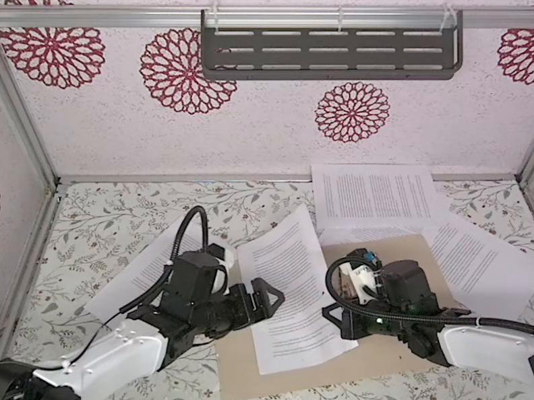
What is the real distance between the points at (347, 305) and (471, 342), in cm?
22.8
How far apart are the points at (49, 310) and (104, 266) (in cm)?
13.9
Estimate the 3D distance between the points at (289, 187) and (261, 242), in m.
0.204
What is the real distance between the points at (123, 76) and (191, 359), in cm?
60.4
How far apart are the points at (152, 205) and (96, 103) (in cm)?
25.9
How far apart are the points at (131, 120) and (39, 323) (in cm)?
48.3
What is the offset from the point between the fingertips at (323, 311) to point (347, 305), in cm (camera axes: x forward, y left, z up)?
-10.6, -2.6, 2.8
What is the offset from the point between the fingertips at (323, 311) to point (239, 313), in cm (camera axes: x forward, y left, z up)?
-13.7, 14.9, 2.0
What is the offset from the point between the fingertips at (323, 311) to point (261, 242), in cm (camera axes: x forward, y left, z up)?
15.8, 11.6, 12.1
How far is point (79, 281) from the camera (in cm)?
104.8
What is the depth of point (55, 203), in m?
1.224
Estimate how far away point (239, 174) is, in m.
1.272
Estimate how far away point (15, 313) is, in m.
1.024
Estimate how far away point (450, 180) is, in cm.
124.5
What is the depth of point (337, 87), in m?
1.104
